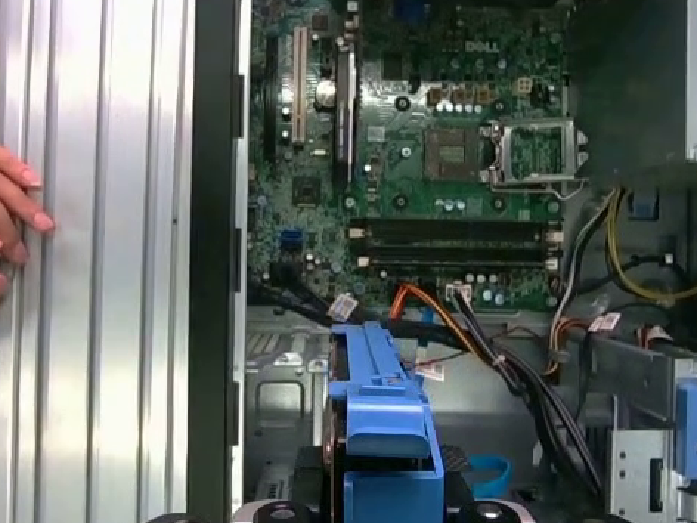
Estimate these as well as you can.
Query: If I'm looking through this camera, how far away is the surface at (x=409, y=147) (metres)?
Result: 0.445 metres
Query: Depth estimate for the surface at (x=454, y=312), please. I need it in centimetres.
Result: 42.0 centimetres
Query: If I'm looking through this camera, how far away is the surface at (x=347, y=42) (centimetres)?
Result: 38.5 centimetres
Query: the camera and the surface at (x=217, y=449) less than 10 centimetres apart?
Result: no
